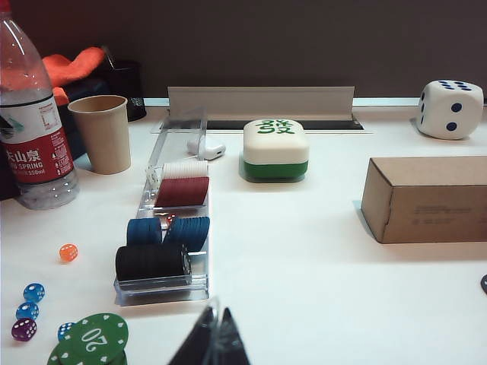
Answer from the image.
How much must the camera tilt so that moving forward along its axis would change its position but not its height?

30 deg

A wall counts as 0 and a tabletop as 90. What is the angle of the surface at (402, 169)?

90 deg

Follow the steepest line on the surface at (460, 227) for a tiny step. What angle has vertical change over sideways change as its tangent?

89 deg

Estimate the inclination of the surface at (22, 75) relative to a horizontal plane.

79 deg

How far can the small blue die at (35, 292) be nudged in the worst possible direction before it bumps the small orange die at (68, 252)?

0.040 meters

